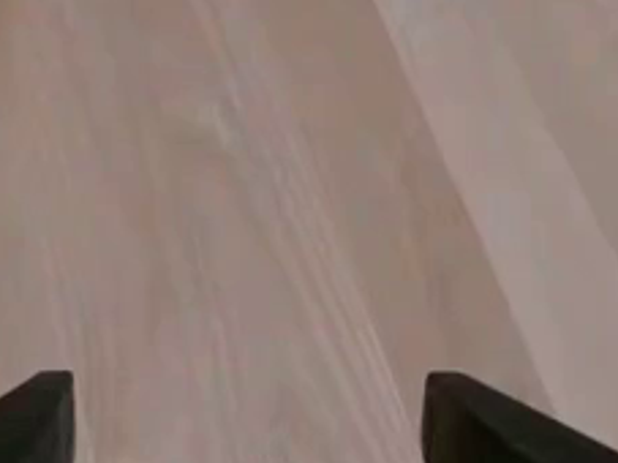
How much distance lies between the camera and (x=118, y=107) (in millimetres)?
299

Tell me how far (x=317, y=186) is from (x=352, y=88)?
47 mm

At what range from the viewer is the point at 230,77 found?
12.50 inches

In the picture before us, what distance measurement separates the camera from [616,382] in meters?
0.30

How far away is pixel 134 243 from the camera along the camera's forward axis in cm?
27.5

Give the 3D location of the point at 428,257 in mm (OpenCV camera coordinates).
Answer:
(38, 9, 303)

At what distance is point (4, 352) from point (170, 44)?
131mm

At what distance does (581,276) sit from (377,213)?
0.237ft

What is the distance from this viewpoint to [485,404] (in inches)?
3.89

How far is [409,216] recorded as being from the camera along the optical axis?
30.9 cm

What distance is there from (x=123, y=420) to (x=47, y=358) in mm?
29

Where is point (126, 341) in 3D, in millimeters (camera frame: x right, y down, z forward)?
(-55, 33, 258)

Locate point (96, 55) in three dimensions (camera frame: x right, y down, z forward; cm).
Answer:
(-7.5, -6.2, 30.6)

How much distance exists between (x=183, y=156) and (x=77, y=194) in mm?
39

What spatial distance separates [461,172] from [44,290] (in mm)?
152

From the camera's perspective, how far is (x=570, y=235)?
12.73 inches

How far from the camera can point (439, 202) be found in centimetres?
31.5

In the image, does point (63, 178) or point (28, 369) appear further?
point (63, 178)

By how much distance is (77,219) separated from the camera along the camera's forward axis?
10.75 inches
